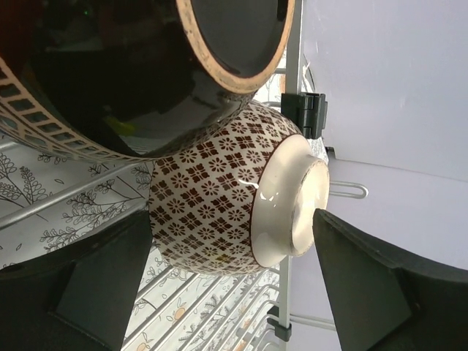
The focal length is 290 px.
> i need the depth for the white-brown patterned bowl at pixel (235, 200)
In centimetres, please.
12.8 centimetres.
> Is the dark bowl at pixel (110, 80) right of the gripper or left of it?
Left.
